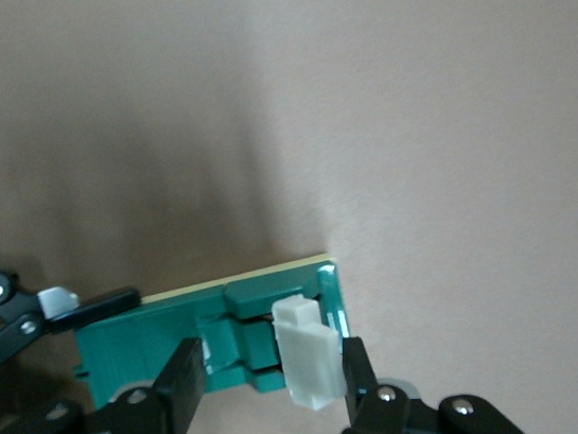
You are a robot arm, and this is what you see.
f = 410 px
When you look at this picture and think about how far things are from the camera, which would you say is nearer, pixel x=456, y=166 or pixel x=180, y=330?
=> pixel x=180, y=330
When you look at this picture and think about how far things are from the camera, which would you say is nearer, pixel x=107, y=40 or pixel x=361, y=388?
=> pixel x=361, y=388
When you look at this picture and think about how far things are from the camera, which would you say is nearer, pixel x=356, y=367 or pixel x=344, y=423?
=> pixel x=356, y=367
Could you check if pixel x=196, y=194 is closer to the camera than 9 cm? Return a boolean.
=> false
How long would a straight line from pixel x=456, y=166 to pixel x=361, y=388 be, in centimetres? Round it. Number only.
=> 14
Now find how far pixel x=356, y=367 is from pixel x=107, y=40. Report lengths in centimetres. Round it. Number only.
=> 19
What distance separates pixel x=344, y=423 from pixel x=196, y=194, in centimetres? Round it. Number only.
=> 15
